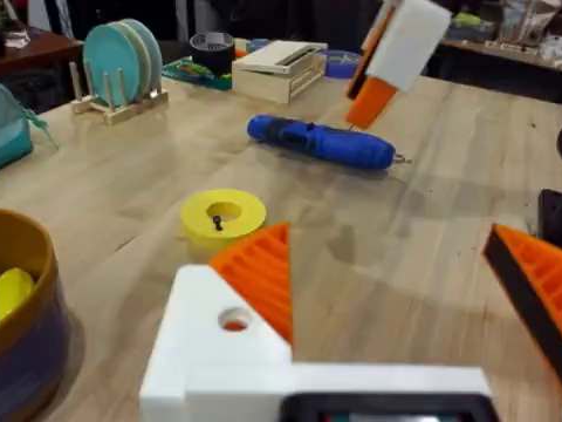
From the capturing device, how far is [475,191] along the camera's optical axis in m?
0.535

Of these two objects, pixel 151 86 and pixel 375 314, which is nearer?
pixel 375 314

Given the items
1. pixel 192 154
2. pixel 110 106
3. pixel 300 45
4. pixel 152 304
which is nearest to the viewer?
pixel 152 304

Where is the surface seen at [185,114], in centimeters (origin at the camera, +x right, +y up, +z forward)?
(-15.2, 15.4, 68.6)

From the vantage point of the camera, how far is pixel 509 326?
360 mm

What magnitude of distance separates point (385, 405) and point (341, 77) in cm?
83.4

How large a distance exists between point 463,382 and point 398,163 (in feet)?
1.686

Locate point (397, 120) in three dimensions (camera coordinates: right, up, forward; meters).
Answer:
(0.194, 0.151, 0.707)

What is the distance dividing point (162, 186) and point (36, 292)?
280mm

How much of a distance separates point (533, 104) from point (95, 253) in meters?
0.786

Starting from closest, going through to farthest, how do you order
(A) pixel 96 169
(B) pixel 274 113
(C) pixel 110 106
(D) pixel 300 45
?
(A) pixel 96 169
(C) pixel 110 106
(B) pixel 274 113
(D) pixel 300 45

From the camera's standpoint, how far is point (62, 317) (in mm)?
284

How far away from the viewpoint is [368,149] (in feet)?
1.779

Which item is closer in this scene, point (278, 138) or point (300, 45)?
point (278, 138)

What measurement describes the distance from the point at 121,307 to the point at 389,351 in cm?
22.3

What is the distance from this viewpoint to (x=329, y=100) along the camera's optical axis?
76.8 centimetres

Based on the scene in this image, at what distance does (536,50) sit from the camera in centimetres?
158.5

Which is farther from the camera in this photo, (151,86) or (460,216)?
(151,86)

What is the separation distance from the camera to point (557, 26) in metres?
1.628

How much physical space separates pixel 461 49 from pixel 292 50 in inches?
49.75

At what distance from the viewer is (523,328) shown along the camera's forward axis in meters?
0.359

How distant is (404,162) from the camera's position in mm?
590

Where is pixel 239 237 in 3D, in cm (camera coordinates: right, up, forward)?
(-4.1, -2.6, 42.1)
